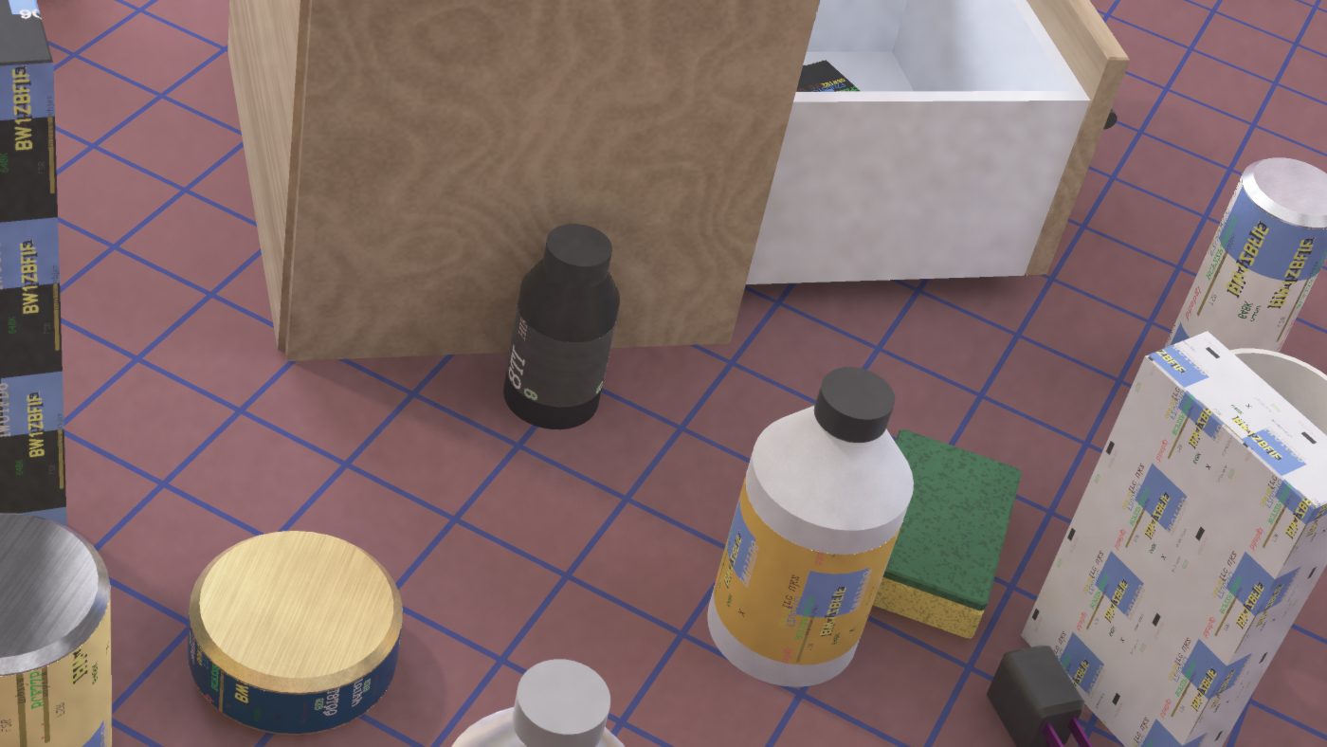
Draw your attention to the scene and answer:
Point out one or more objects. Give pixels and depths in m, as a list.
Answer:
- can (1260, 258): 1.004 m

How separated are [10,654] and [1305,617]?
23.31 inches

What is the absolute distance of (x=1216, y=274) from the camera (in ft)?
3.37

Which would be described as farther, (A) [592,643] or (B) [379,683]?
(A) [592,643]

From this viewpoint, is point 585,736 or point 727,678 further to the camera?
point 727,678

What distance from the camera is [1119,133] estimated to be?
125.6cm

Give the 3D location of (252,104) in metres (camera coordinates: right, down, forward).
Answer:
(-0.208, -0.136, 1.051)

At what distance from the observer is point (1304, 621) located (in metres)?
0.98

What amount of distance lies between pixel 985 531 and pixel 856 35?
0.39 meters

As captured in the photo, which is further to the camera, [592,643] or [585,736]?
[592,643]

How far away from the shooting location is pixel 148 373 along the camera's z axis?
38.02 inches

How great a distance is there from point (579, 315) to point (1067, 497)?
26.0cm

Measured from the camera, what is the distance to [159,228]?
1.04 metres

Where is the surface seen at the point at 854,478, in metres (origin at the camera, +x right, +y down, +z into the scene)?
(0.076, 0.042, 0.826)

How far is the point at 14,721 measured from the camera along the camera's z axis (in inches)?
28.30

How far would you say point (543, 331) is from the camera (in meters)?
0.95

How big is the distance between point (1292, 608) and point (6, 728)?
49.5 cm

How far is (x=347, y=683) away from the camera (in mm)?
816
